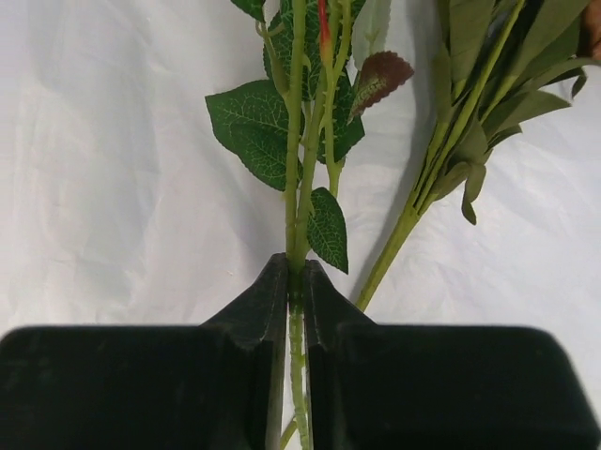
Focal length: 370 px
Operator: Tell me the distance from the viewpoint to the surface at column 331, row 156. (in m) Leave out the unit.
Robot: 0.135
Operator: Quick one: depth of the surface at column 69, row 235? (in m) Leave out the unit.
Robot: 0.173
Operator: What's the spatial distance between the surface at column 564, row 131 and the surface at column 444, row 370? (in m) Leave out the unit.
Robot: 0.169
